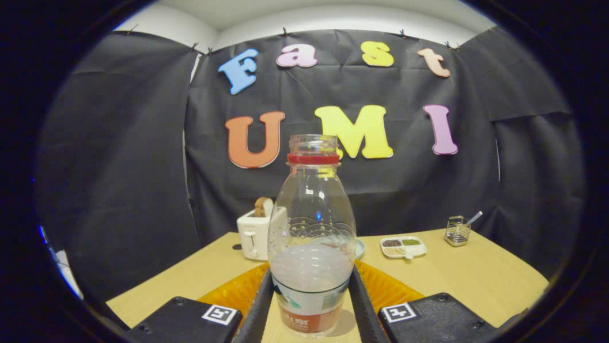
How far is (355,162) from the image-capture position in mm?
657

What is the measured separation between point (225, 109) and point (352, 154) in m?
0.593

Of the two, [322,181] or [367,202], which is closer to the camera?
[322,181]

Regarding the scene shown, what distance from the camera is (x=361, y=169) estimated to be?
2.143 ft

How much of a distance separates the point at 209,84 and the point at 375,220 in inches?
41.02

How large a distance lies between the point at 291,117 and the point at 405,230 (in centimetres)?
67.0

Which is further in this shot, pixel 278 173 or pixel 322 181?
pixel 278 173

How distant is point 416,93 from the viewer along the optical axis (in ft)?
2.091

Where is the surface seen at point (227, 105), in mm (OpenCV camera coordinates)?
(-348, -353, 761)

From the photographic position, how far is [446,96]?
23.79 inches

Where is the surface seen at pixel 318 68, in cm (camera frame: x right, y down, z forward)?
(5.5, -50.3, 69.0)

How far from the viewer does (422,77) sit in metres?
0.629

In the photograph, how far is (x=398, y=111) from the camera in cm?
65.0

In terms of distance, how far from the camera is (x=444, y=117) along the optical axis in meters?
0.605

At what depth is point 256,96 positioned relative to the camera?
0.741 meters

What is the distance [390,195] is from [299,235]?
0.627 meters

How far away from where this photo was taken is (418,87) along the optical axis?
2.080 feet

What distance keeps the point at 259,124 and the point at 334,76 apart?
384mm

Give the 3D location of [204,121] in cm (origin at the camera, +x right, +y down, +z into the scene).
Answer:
(-45.3, -27.1, 75.5)

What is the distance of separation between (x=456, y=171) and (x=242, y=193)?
897 millimetres
